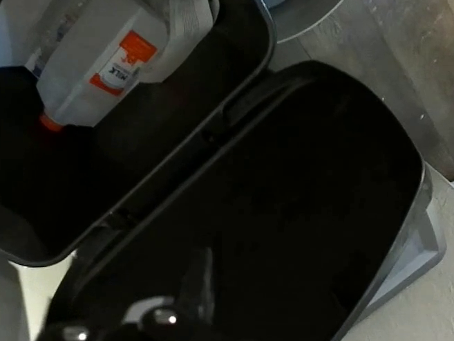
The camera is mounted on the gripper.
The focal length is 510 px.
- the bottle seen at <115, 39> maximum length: 25.4 centimeters
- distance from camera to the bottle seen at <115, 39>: 75.0 centimeters
